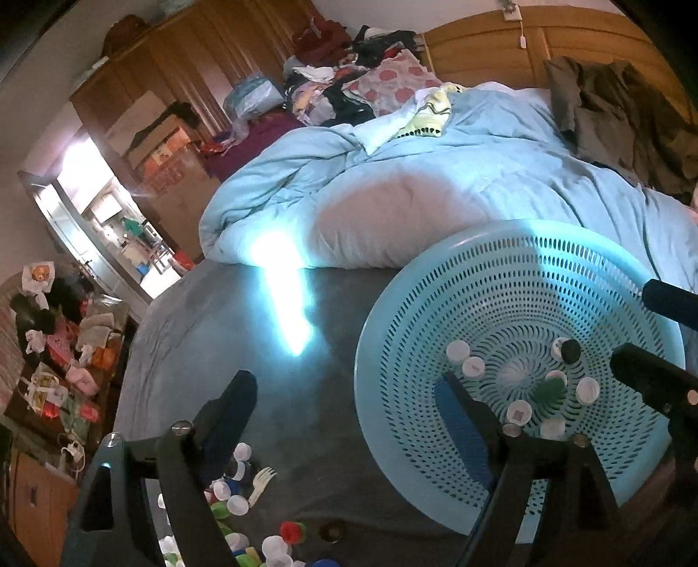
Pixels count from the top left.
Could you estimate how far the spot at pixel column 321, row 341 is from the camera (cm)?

~45.6 cm

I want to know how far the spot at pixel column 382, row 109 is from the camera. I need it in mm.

~1024 mm

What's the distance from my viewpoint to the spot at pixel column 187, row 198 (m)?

~1.276 m

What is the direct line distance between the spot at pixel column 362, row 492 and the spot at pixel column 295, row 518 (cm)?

~9.6 cm

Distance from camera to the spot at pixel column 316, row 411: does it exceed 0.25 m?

yes

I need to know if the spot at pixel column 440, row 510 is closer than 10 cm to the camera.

no

